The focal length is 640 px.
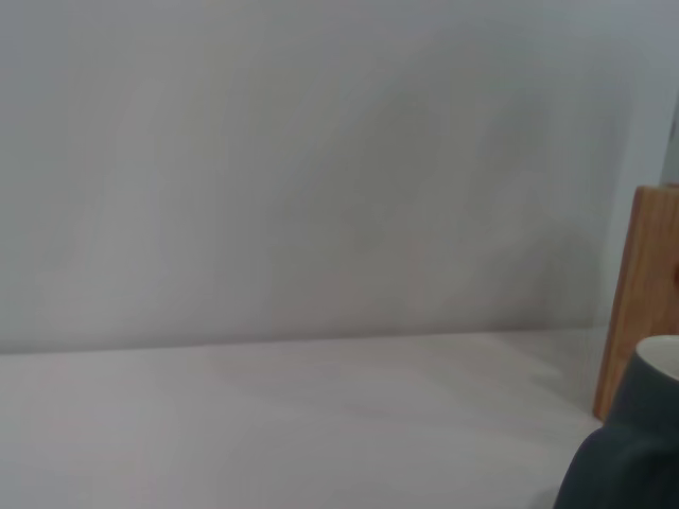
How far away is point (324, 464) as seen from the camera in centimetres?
30.8

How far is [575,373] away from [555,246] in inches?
5.27

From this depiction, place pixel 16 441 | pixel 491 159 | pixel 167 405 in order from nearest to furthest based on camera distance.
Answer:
pixel 16 441, pixel 167 405, pixel 491 159

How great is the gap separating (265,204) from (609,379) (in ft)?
0.803

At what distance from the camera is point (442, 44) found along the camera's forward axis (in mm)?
471

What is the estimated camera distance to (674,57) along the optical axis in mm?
565

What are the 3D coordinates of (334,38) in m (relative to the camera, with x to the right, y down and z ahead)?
(0.002, -0.148, 0.437)

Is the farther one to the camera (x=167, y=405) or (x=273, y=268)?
(x=273, y=268)

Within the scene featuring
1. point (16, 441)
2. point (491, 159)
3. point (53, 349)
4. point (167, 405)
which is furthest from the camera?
point (491, 159)

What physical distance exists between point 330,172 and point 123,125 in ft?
0.468

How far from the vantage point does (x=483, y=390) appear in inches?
16.54

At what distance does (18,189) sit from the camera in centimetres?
38.5

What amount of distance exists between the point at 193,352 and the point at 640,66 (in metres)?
0.436

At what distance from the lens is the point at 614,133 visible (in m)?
0.560

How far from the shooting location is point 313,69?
0.437 meters

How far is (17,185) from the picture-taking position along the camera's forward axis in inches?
15.13

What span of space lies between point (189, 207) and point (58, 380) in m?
0.133

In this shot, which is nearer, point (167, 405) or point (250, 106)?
point (167, 405)

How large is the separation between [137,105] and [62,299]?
0.131 meters

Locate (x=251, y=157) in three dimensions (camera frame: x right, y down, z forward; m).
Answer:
(-0.054, -0.068, 0.436)

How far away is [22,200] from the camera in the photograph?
0.388 meters

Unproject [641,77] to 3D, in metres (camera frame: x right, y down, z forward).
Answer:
(0.263, -0.154, 0.556)
